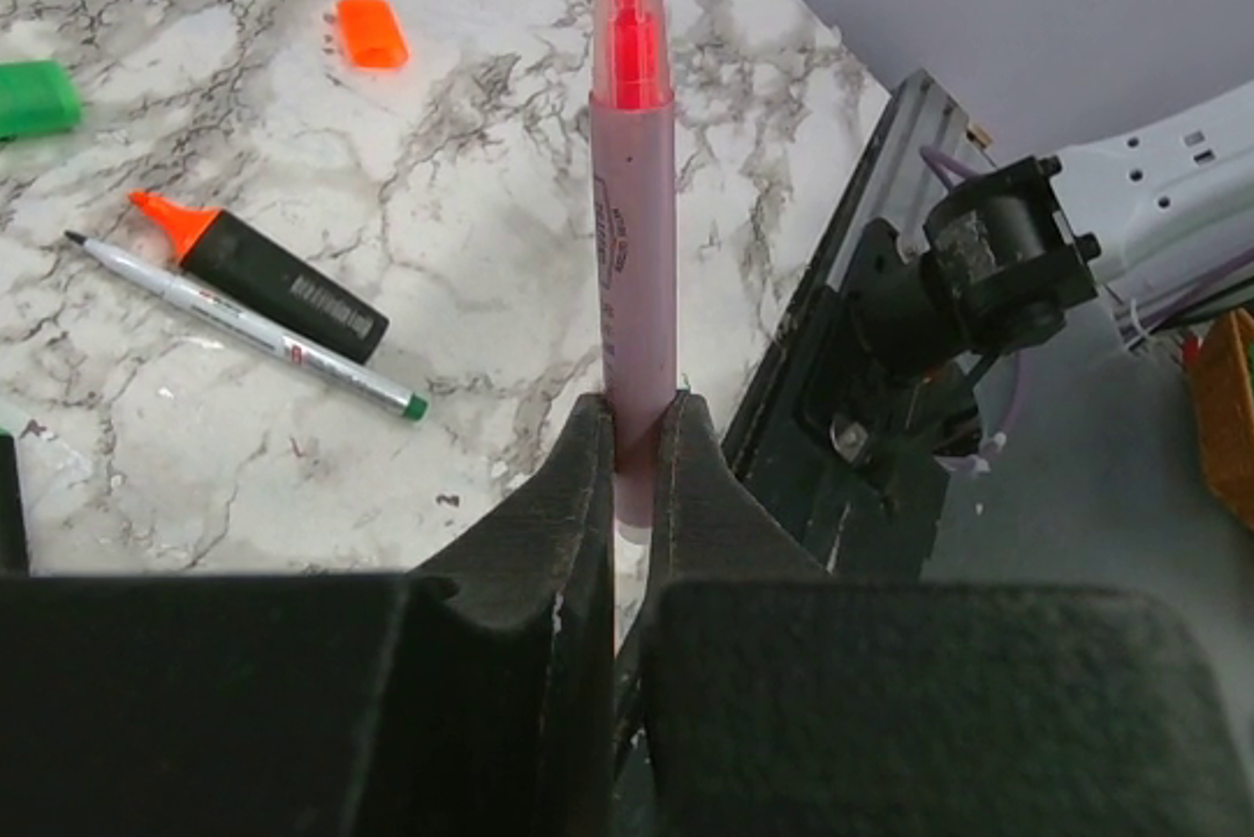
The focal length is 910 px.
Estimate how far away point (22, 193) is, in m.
0.306
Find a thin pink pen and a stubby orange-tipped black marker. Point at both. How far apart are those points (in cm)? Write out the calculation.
Thin pink pen: at (631, 110), depth ≈ 11.4 cm
Stubby orange-tipped black marker: at (221, 249), depth ≈ 32.5 cm
Gap across the image ≈ 16.1 cm
Depth gap = 32.5 - 11.4 = 21.1 cm
Distance = √(gap across the image² + depth gap²) = √(16.1² + 21.1²) = 26.5 cm
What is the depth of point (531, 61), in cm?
49.4
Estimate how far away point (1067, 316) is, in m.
0.753
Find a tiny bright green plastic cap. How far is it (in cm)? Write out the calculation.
Position in the image: (19, 98)
Edges: (14, 63), (18, 134)
Size in pixels = √((18 - 14)² + (134 - 63)²) = 71 px
Actual size ≈ 2.5 cm
Distance = focal length · actual size / size in pixels = 910 · 2.5 / 71 = 32.0 cm
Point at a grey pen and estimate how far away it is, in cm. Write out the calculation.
Position in the image: (179, 290)
Edges: (65, 234), (423, 414)
Size in pixels = √((423 - 65)² + (414 - 234)²) = 401 px
Actual size ≈ 13.6 cm
Distance = focal length · actual size / size in pixels = 910 · 13.6 / 401 = 30.9 cm
